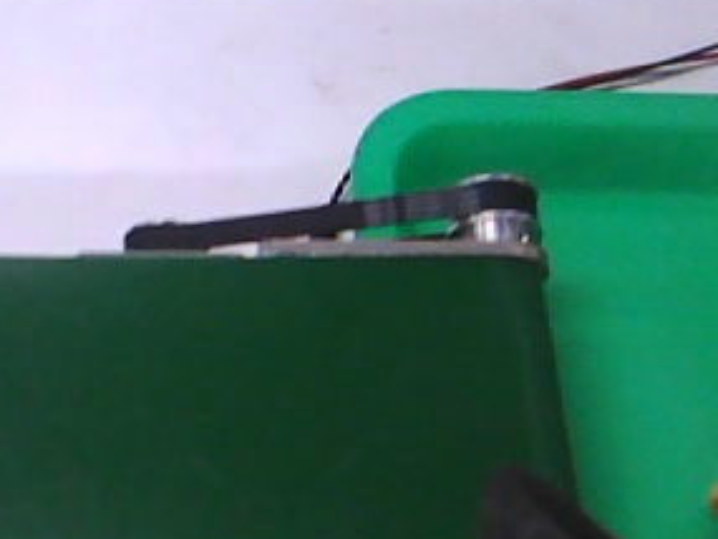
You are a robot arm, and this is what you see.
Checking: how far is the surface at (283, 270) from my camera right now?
About 13.3 in from the camera.
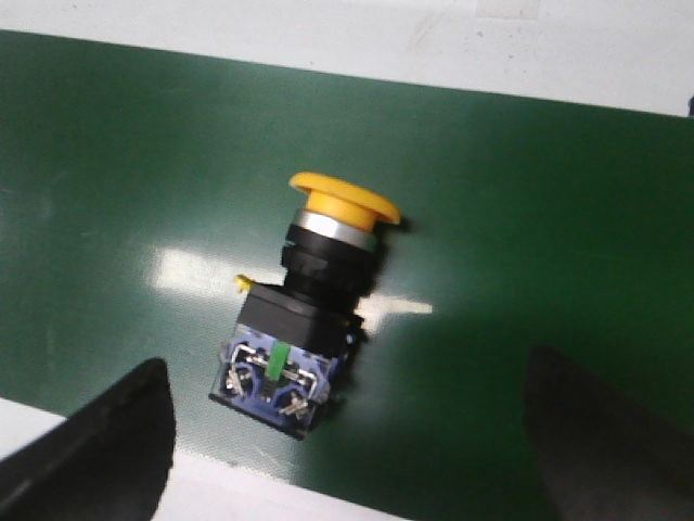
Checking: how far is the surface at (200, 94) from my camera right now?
About 8.5 in from the camera.
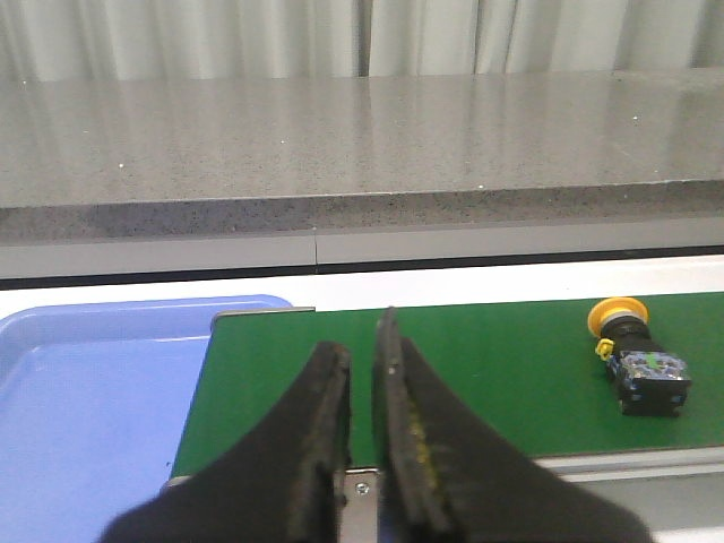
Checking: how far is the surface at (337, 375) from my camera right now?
About 4.1 in from the camera.
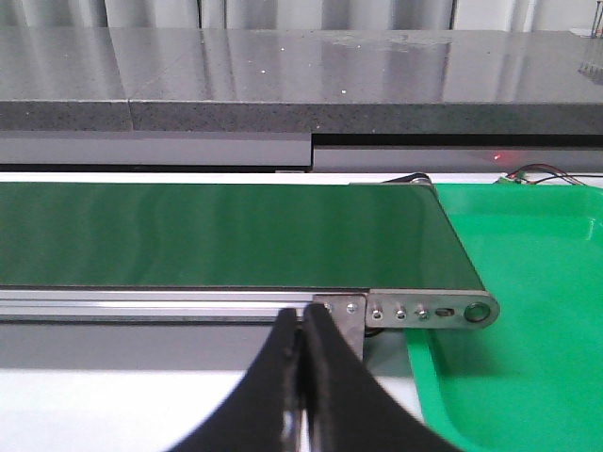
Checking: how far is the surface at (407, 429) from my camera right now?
About 2.6 in from the camera.
